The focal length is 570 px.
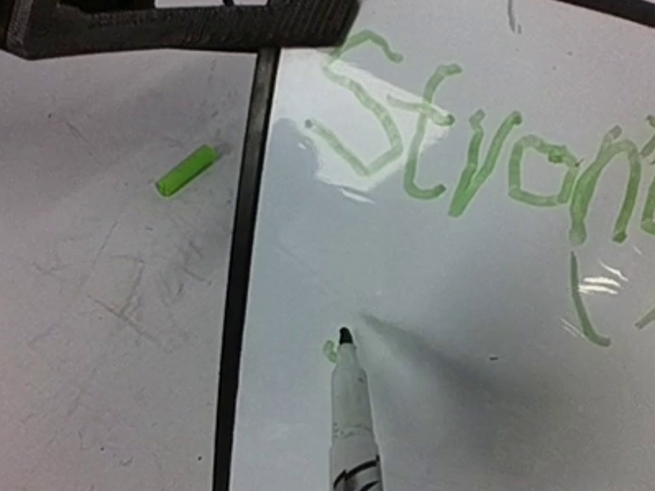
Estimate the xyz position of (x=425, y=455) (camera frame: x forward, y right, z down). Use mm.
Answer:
(156, 28, 61)

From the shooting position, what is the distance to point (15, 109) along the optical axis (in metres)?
0.41

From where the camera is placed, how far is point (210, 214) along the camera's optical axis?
0.33 metres

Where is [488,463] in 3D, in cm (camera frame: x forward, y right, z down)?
(15.1, 4.6, 6.3)

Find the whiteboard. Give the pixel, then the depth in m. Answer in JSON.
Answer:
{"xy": [534, 426], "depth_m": 0.145}

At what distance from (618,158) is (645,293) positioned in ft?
0.12

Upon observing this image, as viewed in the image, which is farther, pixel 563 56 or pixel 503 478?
pixel 503 478

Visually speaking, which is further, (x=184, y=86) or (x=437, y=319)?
(x=184, y=86)

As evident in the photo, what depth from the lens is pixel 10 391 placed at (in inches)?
10.19

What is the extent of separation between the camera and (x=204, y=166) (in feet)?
1.16

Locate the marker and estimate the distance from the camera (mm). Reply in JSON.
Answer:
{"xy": [348, 426], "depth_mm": 108}

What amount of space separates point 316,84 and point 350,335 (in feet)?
0.22

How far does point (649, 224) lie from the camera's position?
124 millimetres

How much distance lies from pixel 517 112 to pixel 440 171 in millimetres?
24

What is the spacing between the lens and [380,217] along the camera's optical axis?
142mm

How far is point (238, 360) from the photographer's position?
164 mm

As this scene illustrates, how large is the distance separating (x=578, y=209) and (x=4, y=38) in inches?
5.72

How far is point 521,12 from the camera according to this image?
0.391 ft

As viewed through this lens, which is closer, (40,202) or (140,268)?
(140,268)
